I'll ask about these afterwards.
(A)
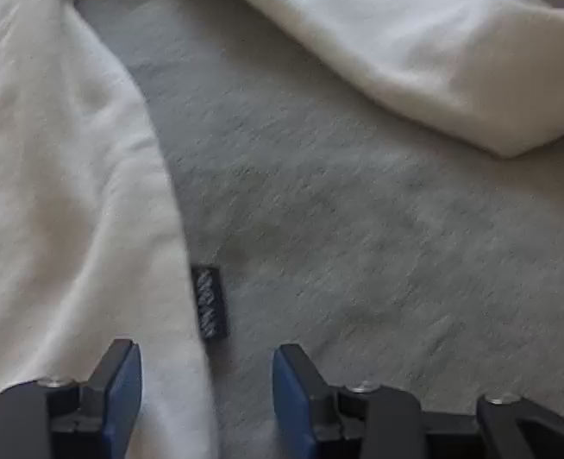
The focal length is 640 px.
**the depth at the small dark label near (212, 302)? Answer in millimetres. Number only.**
188

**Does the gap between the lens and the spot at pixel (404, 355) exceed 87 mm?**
Yes.

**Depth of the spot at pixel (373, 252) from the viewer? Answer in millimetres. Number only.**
191

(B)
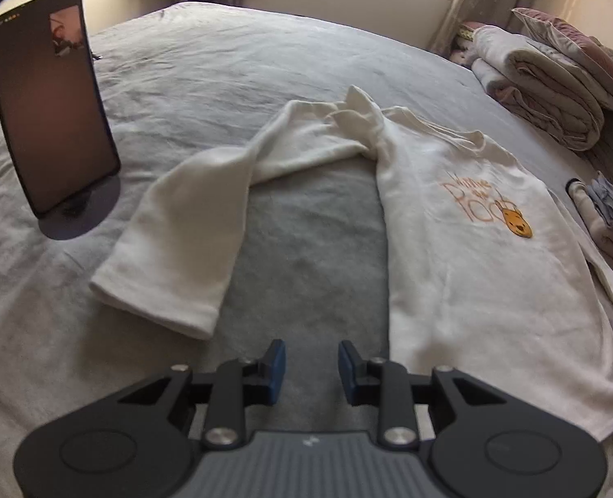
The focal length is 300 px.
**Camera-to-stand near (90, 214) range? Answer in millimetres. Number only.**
206

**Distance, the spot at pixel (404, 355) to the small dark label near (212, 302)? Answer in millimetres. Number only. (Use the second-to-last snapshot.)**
58

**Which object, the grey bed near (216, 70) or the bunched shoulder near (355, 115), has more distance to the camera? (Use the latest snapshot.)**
grey bed

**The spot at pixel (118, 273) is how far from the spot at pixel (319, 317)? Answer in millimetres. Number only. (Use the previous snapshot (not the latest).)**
61

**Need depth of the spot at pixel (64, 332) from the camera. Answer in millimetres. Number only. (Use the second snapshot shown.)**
139

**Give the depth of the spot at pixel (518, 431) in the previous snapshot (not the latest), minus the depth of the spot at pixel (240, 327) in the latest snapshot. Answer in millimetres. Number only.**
-86

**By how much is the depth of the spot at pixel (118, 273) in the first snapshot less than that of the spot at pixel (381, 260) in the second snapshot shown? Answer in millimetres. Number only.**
36

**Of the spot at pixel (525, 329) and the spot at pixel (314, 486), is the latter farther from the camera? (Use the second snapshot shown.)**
No.

